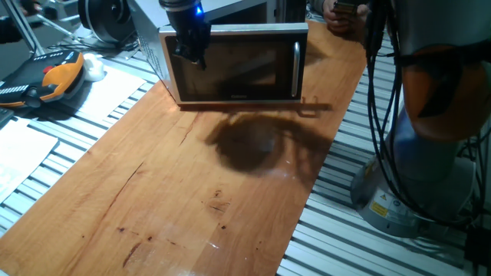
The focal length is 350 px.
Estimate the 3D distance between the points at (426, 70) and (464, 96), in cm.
5.9
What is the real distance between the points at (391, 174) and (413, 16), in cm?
32.6
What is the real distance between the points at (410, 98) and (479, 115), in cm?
8.8
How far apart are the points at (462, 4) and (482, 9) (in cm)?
2.6
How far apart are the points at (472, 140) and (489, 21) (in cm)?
16.0
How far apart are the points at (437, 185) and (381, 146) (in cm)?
12.2
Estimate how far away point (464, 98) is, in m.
0.470
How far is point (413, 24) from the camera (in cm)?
47.6
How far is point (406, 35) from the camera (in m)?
0.489
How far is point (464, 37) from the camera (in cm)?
44.8
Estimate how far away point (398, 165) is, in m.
0.675
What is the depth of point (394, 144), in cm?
68.6
